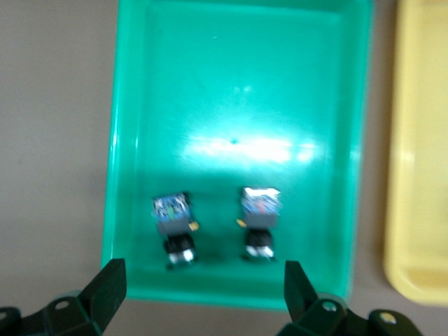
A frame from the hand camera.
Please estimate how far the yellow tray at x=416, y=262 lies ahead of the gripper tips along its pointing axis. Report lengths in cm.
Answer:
roughly 12.1 centimeters
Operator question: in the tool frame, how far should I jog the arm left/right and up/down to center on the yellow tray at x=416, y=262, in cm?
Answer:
right 22.0 centimeters, then down 5.6 centimeters
